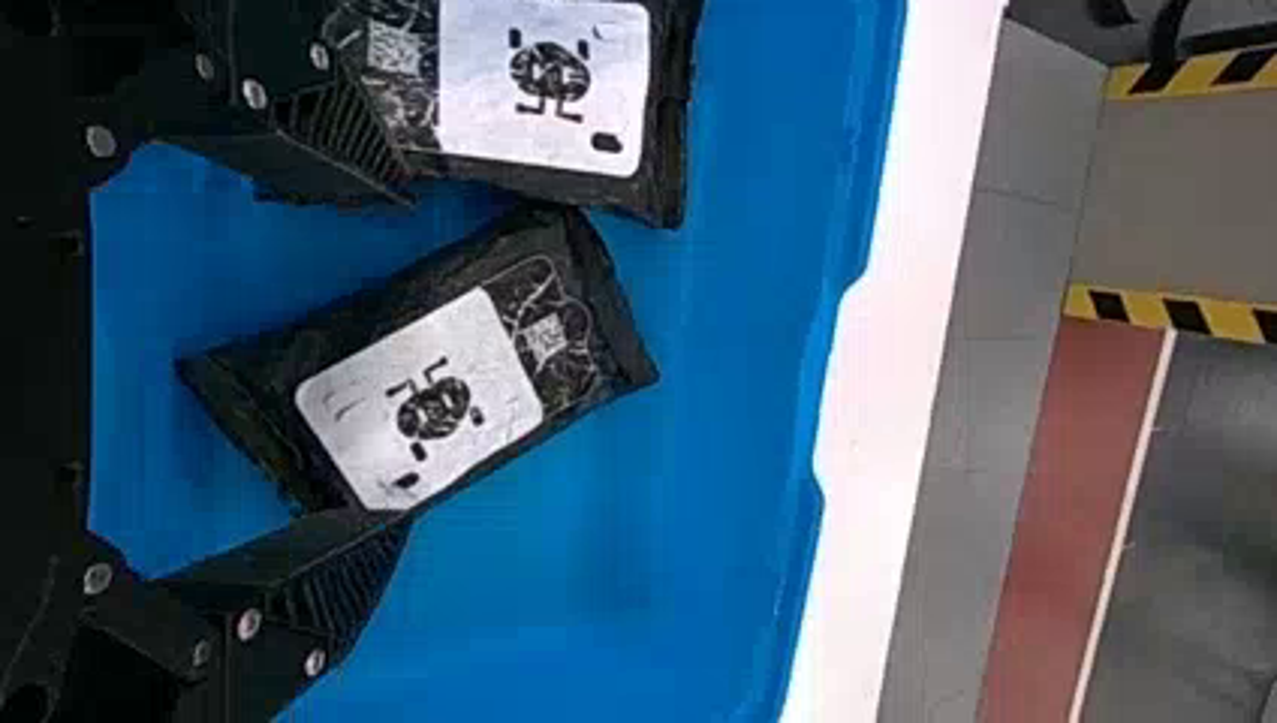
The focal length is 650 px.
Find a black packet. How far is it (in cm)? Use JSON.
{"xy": [377, 402], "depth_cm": 19.8}
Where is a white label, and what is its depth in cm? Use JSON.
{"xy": [429, 402], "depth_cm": 20.7}
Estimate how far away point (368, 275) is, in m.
0.219
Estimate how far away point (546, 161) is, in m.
0.202
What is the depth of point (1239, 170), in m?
1.644
